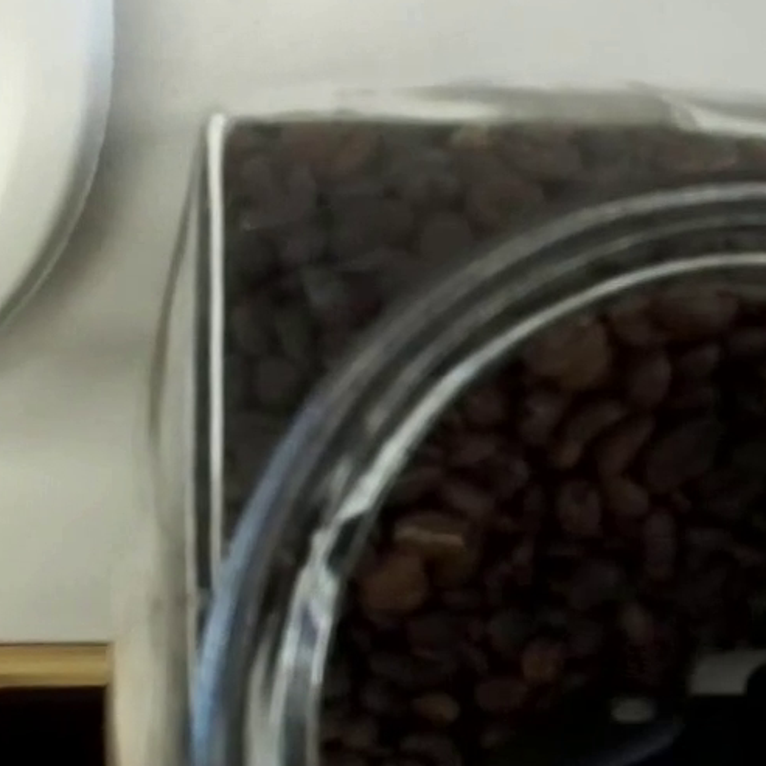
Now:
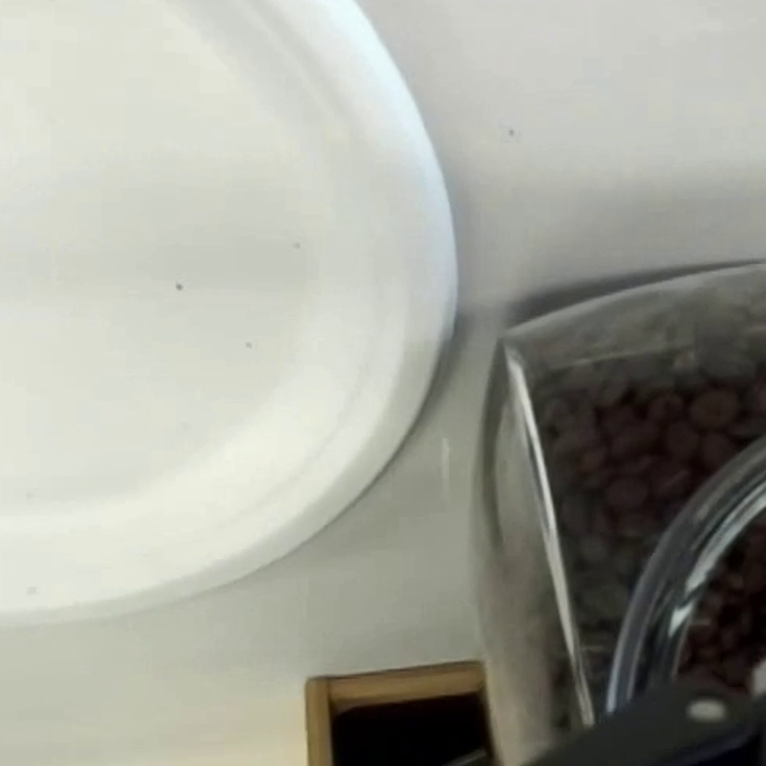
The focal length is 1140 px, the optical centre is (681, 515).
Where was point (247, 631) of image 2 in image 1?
out of view
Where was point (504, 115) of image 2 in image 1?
out of view
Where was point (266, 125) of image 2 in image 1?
out of view
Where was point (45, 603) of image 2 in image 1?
out of view
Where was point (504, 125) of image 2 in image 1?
out of view
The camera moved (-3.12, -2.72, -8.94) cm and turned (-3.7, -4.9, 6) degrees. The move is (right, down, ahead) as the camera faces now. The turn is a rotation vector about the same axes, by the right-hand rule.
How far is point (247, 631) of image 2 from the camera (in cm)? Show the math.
Match in image 1: out of view, so can't triangulate
Depth ≈ 36.7 cm
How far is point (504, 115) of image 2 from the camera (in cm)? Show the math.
Match in image 1: out of view, so can't triangulate
Depth ≈ 26.4 cm
